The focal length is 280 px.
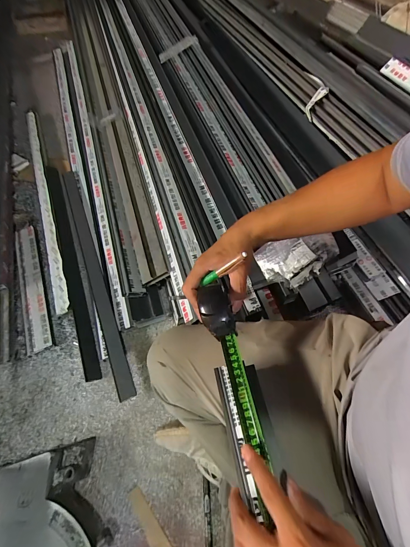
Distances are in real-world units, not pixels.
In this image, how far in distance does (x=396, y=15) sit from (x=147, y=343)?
2059mm

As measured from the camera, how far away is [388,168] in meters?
0.38

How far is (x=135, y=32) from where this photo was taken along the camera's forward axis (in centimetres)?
141.4

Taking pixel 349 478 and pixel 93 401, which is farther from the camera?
pixel 93 401

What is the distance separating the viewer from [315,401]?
1.290 ft

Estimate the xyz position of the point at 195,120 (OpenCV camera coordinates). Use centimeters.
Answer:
(-3.1, -52.2, 94.7)

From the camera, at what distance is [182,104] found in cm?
102.5

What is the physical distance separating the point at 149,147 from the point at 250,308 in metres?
0.67

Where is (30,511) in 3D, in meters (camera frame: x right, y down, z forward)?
(-0.328, 0.446, 0.559)

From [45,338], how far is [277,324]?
24.90 inches

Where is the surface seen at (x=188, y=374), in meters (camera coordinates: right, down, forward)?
(-0.028, 0.169, 0.480)

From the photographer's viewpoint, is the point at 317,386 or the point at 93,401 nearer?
the point at 317,386

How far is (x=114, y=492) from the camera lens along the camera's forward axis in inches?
24.65

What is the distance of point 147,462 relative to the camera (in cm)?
64.6

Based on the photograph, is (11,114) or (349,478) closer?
(349,478)

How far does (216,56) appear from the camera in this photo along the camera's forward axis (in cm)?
109.5

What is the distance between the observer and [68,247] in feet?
3.00

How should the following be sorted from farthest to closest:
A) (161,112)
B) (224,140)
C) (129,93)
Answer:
(129,93) → (161,112) → (224,140)

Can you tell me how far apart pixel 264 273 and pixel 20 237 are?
830 mm

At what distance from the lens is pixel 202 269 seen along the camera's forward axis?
0.41 metres

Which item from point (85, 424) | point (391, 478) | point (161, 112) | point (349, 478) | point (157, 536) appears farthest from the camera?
point (161, 112)

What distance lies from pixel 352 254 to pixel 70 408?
0.77 m

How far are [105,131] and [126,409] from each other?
1.00 metres
